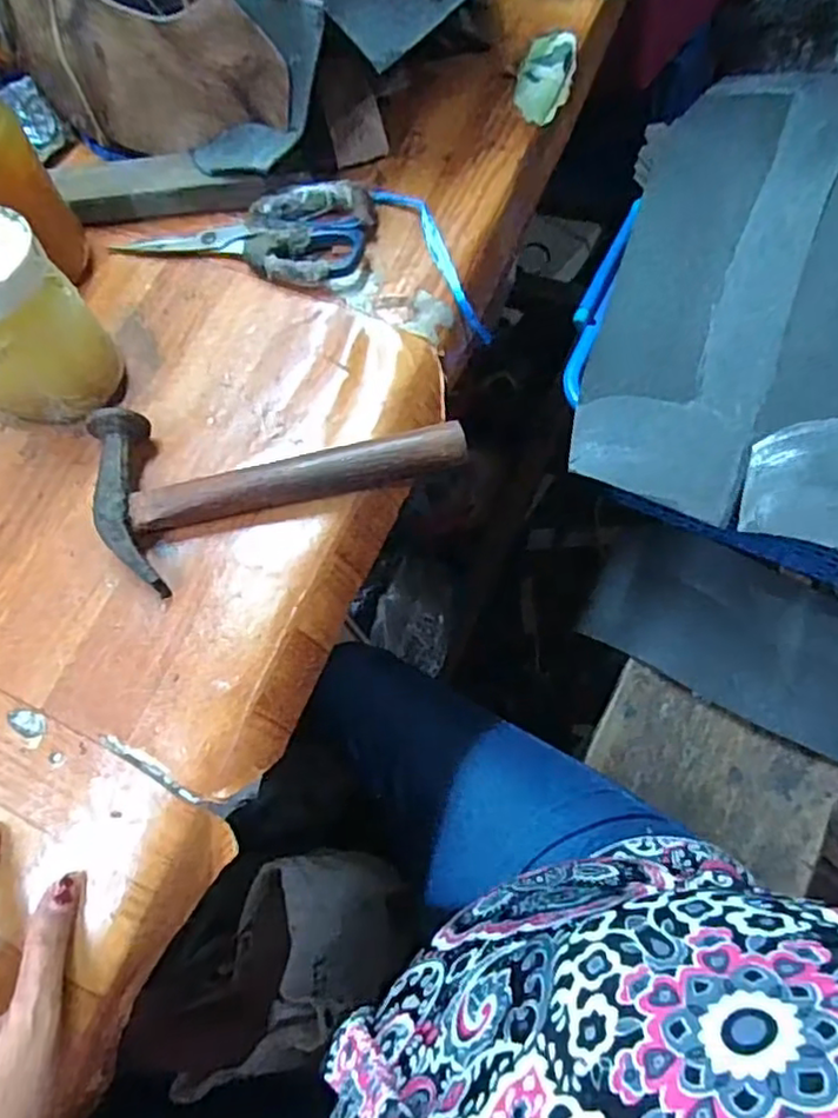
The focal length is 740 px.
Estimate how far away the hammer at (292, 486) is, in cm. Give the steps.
Edge pixels: (88, 431), (467, 448)
Physical span parallel to the image plane ≈ 22.4 cm
Span in pixels = sqrt((467 - 88)^2 + (448 - 431)^2) = 379 px
Distance from the camera = focal length * physical span / span in pixels = 740 * 22.4 / 379 = 43.7 cm
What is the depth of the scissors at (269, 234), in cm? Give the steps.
Edge pixels: (128, 254), (350, 181)
Physical span parallel to the image plane ≈ 15.7 cm
Span in pixels = sqrt((350 - 128)^2 + (254 - 181)^2) = 234 px
Distance from the camera = focal length * physical span / span in pixels = 740 * 15.7 / 234 = 49.6 cm
